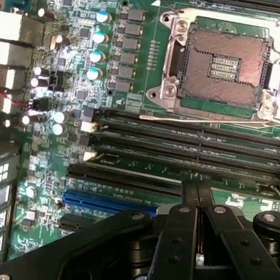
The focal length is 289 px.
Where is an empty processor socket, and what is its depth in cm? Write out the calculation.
Position in the image: (221, 68)
Edges: (183, 59), (264, 74)
Size in the image = √((264 − 183)² + (74 − 59)²) = 82 px
Actual size ≈ 5.8 cm
Distance = focal length × actual size / size in the image = 289 × 5.8 / 82 = 20.4 cm
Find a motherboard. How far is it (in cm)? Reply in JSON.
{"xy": [123, 46], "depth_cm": 20.6}
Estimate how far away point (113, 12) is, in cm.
21.1
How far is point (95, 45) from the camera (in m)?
0.214
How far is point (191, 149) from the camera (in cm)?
21.1
